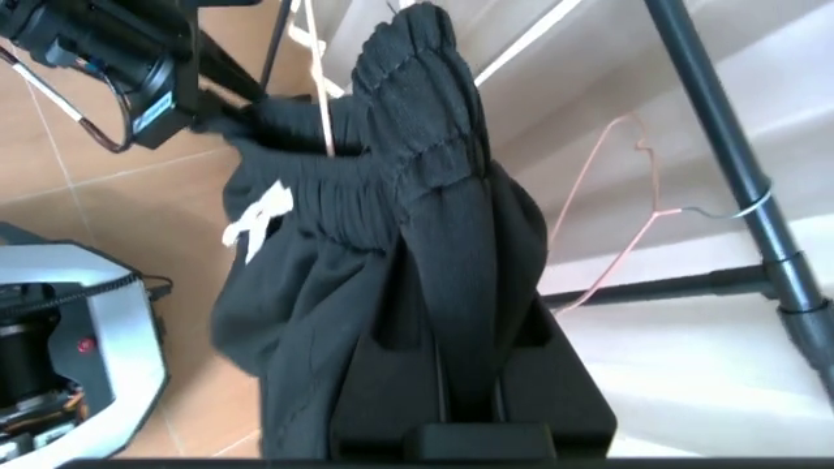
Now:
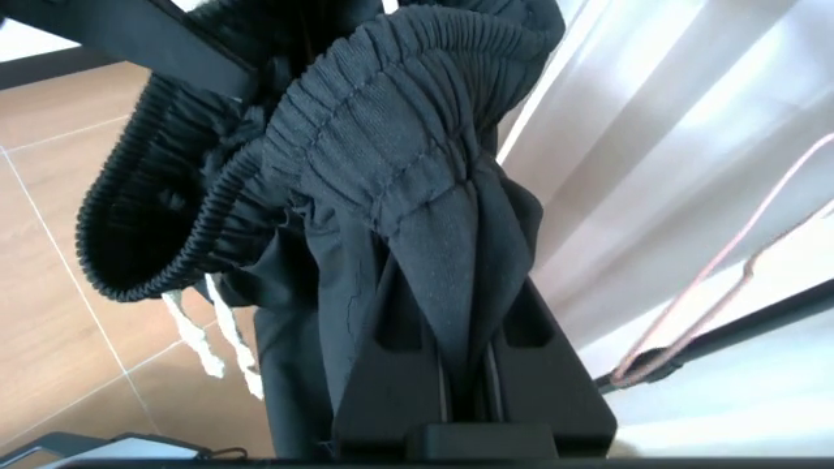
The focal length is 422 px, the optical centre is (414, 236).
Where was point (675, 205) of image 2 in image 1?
[572, 197]
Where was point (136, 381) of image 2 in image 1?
[80, 195]
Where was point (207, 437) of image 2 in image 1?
[140, 261]
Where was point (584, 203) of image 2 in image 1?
[510, 169]
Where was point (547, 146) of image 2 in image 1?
[498, 110]
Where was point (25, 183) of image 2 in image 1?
out of view
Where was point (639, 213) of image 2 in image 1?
[546, 193]
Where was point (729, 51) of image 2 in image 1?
[646, 95]
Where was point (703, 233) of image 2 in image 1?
[583, 226]
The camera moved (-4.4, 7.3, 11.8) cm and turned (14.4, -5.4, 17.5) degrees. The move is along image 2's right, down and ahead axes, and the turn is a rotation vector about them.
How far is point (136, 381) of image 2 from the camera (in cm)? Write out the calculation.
Match in image 1: (80, 195)
Lens distortion: small
Without the rotation = (80, 195) rotated by (-14.4, 5.4, -17.5) degrees = (148, 393)
Disparity in x = 148 - 136 = 12 px
Pixels from centre = 148 - 414 = -266 px
Depth = (focal length × move right - pixels from centre × move ahead) / disparity = (422 × (-4.4) - (-266) × 11.8) / 12 = (-1856.8 - (-3138.8)) / 12 = 1282 / 12 = 106.8 cm
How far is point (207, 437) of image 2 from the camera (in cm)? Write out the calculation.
Match in image 1: (140, 261)
Lens distortion: small
Without the rotation = (140, 261) rotated by (-14.4, 5.4, -17.5) degrees = (212, 444)
Disparity in y = 444 - 437 = 7 px, too small to triangulate
Depth by eye ≈ 105.8 cm
